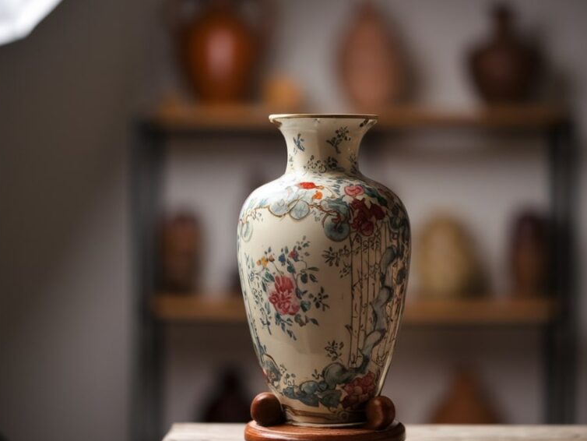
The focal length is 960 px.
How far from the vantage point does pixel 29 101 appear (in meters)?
3.17

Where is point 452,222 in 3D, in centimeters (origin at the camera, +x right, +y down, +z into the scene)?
(50, 1, 298)

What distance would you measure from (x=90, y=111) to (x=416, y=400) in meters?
1.42

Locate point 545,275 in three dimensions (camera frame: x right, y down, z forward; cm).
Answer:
(78, 17, 298)

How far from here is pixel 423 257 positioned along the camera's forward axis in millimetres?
2986

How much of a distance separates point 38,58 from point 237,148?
72 centimetres

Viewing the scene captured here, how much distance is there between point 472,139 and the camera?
10.1 ft

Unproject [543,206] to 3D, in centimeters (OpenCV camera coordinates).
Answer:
(81, -5, 309)

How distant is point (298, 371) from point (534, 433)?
14.9 inches

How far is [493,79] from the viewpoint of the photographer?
295 centimetres

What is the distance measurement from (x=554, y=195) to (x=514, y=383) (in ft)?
2.04

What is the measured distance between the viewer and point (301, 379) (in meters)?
1.22

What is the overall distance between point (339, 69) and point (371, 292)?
1906 millimetres

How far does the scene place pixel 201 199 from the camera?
124 inches

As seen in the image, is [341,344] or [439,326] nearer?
[341,344]

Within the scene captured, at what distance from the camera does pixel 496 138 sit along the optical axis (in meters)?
3.09

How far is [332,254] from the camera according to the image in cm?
117

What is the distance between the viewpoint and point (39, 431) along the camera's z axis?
3196mm

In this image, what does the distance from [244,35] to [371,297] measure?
194 centimetres

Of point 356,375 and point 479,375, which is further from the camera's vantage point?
point 479,375

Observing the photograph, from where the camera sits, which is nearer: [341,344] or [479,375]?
[341,344]
